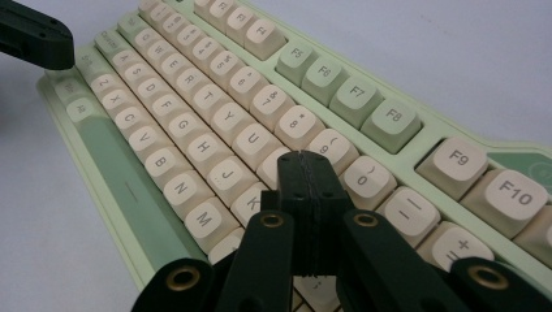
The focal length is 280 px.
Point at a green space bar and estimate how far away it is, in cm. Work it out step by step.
Position in the image: (167, 243)
Edges: (119, 206), (153, 183)
Size in pixels = √((153 - 119)² + (206 - 183)²) = 41 px
True size ≈ 1.8 cm
Depth = focal length × true size / size in pixels = 280 × 1.8 / 41 = 12.3 cm
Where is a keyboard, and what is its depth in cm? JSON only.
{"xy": [199, 91], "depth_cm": 14.9}
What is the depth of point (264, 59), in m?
0.16
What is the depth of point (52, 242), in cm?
15.3
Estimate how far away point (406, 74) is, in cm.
17.1
